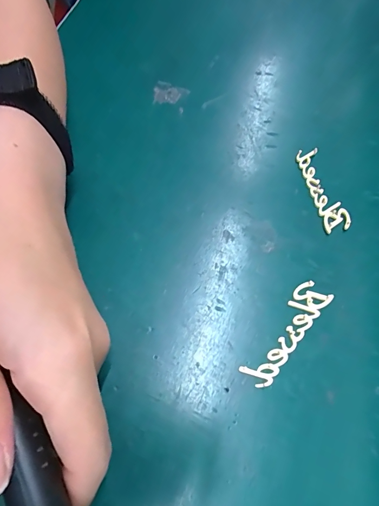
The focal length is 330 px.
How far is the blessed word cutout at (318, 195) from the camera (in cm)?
22.0
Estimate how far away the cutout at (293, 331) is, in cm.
17.5
